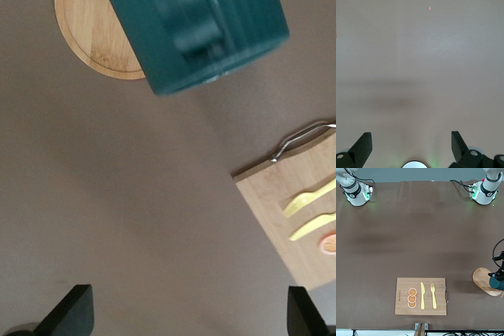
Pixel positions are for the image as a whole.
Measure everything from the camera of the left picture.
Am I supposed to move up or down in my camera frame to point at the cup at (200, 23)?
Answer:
up
